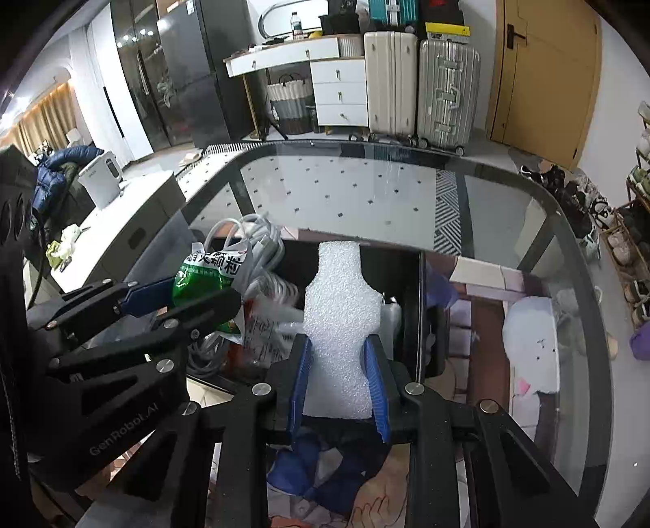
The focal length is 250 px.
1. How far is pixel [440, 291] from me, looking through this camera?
23.2cm
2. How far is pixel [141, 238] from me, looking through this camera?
64.5cm
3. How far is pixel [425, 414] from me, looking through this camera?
6.4cm
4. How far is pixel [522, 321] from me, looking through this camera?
20.1cm
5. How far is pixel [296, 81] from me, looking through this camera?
125.1cm
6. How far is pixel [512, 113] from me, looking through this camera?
120.4cm
